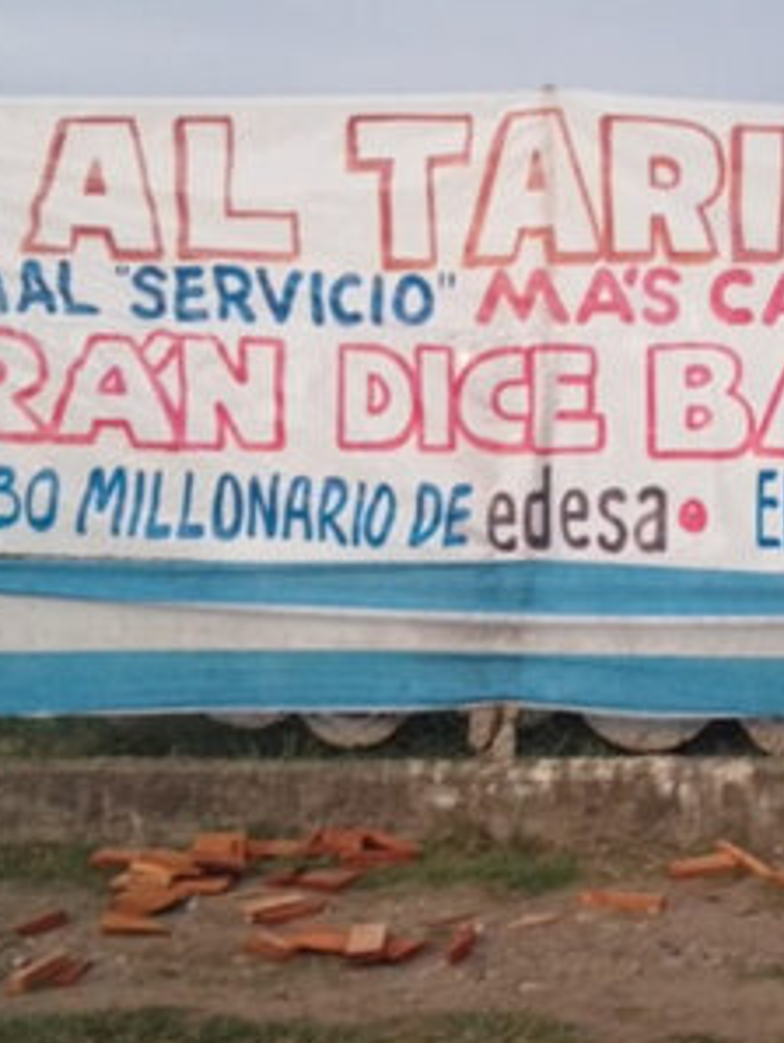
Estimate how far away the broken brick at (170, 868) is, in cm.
506.1
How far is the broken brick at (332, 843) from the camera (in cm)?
525.4
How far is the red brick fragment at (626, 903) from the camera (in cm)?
482.8
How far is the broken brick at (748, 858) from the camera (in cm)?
511.7
